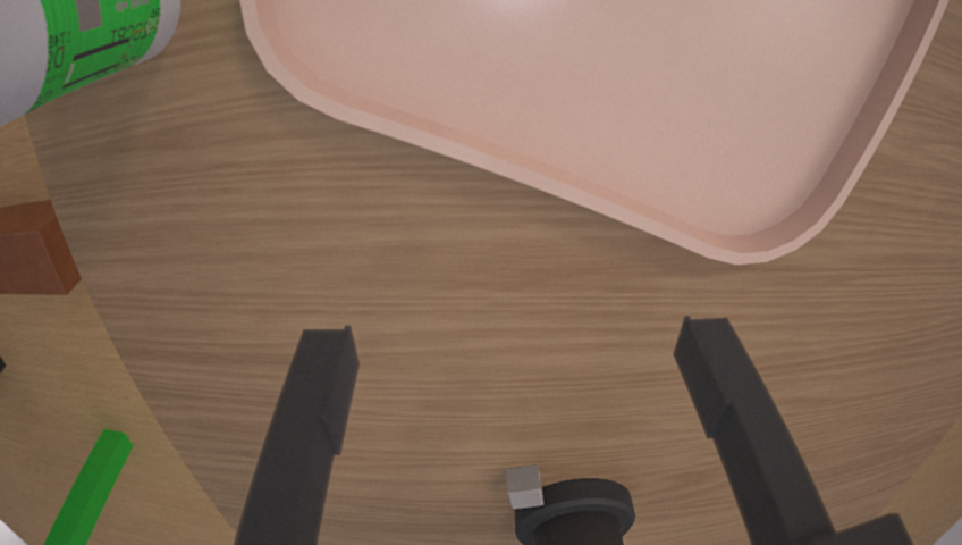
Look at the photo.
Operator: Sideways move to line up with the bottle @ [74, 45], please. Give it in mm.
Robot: Just about 129 millimetres left.
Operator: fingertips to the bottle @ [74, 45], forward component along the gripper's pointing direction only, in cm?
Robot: About 4.1 centimetres, forward only.
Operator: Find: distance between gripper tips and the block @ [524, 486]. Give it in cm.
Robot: It measures 21.8 centimetres.
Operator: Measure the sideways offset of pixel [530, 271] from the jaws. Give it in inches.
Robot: 0.6 inches right, roughly.
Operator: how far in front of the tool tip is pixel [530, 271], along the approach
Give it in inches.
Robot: 4.0 inches from the fingertips.
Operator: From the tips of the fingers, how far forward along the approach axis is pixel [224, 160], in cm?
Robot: Still 10.4 centimetres.
